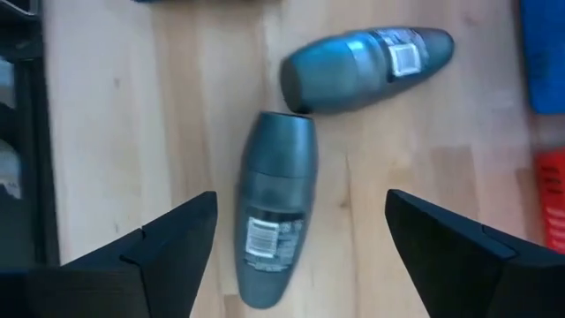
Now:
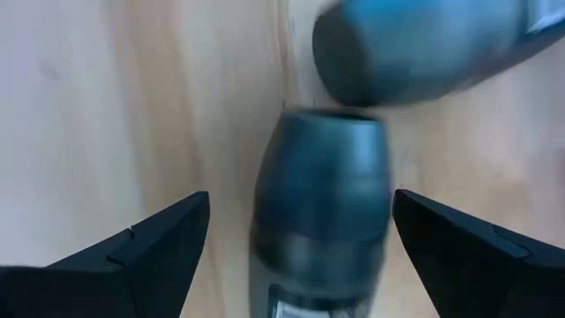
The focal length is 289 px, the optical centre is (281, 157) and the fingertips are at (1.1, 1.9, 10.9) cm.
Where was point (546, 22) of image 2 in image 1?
[408, 71]
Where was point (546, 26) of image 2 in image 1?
[408, 73]
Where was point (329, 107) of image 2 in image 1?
[286, 113]
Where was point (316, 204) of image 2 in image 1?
[274, 158]
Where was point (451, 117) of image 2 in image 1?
[365, 127]
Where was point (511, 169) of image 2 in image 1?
[401, 160]
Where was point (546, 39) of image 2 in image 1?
[406, 81]
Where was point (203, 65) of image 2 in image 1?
[213, 84]
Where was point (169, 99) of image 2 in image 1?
[191, 104]
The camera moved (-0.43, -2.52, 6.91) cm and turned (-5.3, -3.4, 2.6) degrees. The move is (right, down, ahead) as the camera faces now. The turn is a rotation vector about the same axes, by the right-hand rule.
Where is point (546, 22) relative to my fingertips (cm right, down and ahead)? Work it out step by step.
Same point in image 1: (408, 71)
Lens distortion: small
With the camera's turn undone = (408, 71) rotated by (5.3, 3.4, -2.6) degrees = (429, 31)
Parallax in x = 429 − 546 = -117 px
Pixels from centre = 429 − 281 = 148 px
Depth = (focal length × move right − pixels from centre × move ahead) / parallax = (289 × (-0.43) − 148 × 6.91) / (-117) = (-124.27 − 1022.68) / (-117) = -1146.95 / (-117) = 9.8 cm
Right of the camera = (x − centre x) × depth / focal length = (546 − 281) × 9.8 / 289 = 9.0 cm
Down from the camera = (y − centre y) × depth / focal length = (22 − 157) × 9.8 / 289 = -4.6 cm
Offset = (right, down, depth) − fingertips = (9.0, -4.6, 9.8) − (1.1, 1.9, 10.9) = (7.9, -6.5, -1.1) cm
Between the fingers? no
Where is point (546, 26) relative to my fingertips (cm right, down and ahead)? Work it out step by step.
Same point in image 1: (408, 73)
Lens distortion: small
With the camera's turn undone = (408, 73) rotated by (5.3, 3.4, -2.6) degrees = (429, 34)
Parallax in x = 429 − 546 = -117 px
Pixels from centre = 429 − 281 = 148 px
Depth = (focal length × move right − pixels from centre × move ahead) / parallax = (289 × (-0.43) − 148 × 6.91) / (-117) = (-124.27 − 1022.68) / (-117) = -1146.95 / (-117) = 9.8 cm
Right of the camera = (x − centre x) × depth / focal length = (546 − 281) × 9.8 / 289 = 9.0 cm
Down from the camera = (y − centre y) × depth / focal length = (26 − 157) × 9.8 / 289 = -4.4 cm
Offset = (right, down, depth) − fingertips = (9.0, -4.4, 9.8) − (1.1, 1.9, 10.9) = (7.9, -6.3, -1.1) cm
Between the fingers? no
